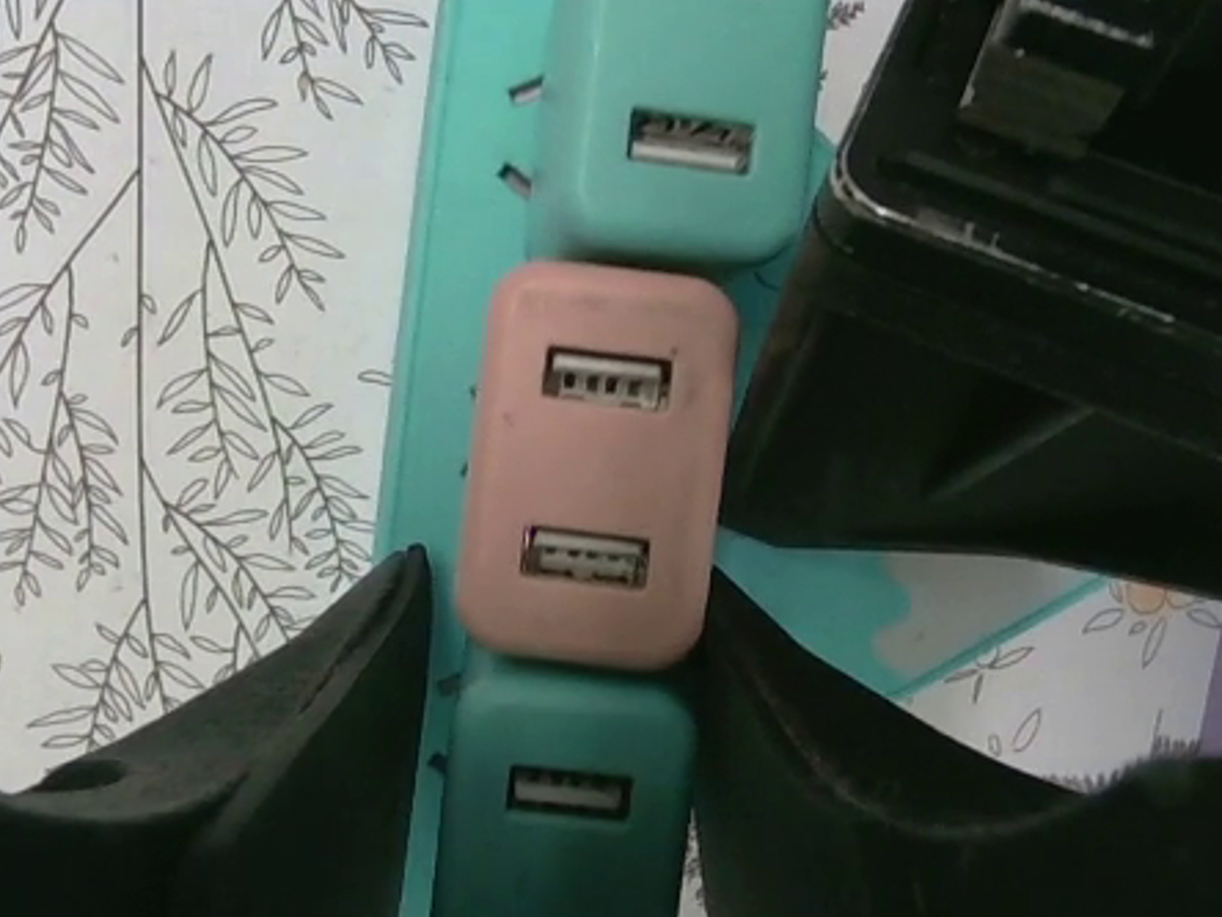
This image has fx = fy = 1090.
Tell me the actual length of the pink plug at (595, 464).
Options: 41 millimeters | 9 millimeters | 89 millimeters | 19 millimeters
41 millimeters
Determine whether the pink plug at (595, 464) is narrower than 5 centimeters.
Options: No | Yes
Yes
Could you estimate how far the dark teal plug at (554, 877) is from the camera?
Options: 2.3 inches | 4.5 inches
4.5 inches
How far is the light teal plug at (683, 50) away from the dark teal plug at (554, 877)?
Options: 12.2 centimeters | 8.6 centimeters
8.6 centimeters
